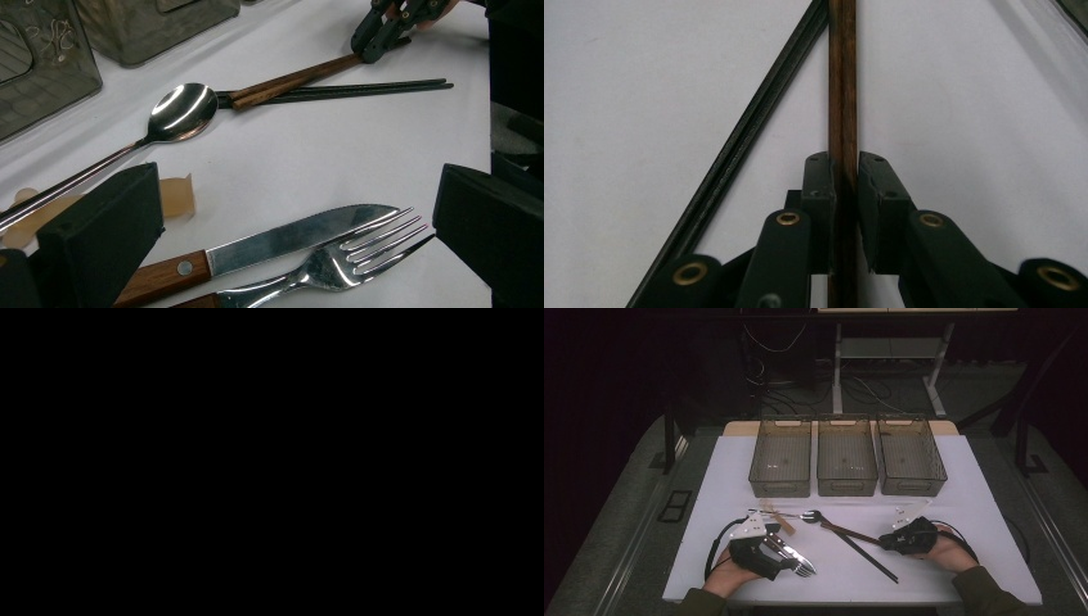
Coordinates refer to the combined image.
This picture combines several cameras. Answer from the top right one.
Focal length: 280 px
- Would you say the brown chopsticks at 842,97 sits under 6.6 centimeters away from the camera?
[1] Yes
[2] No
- [2]
